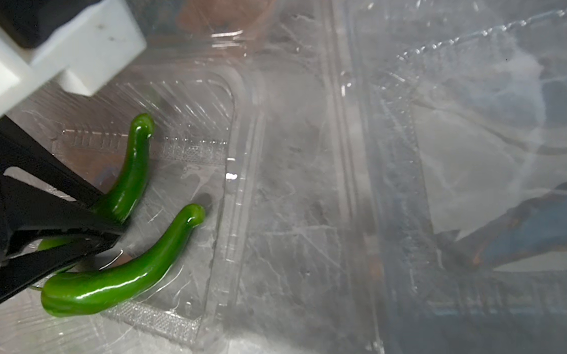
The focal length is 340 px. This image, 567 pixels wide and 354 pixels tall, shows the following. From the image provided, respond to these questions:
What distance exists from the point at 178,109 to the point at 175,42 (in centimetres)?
4.0

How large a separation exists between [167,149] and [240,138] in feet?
0.142

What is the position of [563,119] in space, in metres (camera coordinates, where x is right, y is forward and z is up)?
(0.100, 0.151, 0.019)

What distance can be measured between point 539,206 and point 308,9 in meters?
0.125

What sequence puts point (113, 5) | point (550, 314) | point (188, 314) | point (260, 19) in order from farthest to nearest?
point (260, 19), point (188, 314), point (550, 314), point (113, 5)

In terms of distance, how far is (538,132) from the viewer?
0.152 meters

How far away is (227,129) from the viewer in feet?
0.586

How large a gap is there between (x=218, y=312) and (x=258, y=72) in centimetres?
11.6

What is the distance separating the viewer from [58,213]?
0.132m

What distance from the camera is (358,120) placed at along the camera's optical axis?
166 millimetres

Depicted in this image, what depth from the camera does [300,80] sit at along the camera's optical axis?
0.175 m

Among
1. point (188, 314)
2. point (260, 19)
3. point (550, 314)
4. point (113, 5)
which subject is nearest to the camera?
point (113, 5)

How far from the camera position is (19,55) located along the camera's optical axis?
80 millimetres

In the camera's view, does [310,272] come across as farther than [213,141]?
No

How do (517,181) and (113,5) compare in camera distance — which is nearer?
(113,5)

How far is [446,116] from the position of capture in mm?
159

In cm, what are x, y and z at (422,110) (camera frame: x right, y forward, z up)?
(5.6, 16.1, 2.6)

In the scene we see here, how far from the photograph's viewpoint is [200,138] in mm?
181

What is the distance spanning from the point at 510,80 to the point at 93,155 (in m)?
0.209

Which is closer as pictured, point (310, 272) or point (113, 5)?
point (113, 5)

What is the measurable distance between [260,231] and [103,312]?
10.1cm

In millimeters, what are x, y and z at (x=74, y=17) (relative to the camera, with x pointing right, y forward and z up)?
(-59, 88, 42)

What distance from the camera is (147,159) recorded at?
0.181 metres
